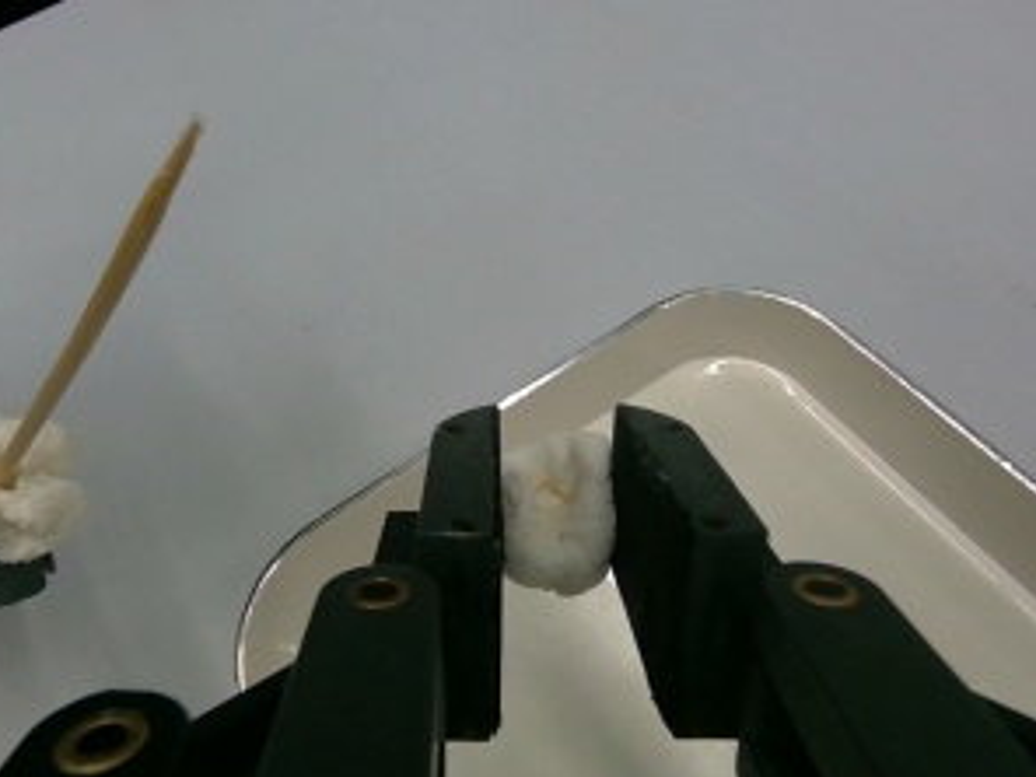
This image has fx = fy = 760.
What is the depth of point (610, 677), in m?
0.154
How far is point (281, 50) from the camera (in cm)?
30.3
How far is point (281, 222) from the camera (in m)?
0.250
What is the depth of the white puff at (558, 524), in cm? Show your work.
Real size: about 2.1 cm
Edges: (558, 432), (558, 593)
Size in the image = 593 - 432 = 161 px
Distance = focal length * real size / size in the image = 760 * 2.1 / 161 = 9.9 cm
